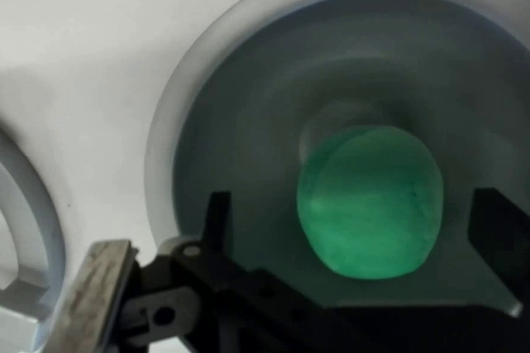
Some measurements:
For the green ball seen at (371,205), the width is 0.05 metres.
The z-distance from the camera to the round sink seen at (164,142) is 0.16 metres.
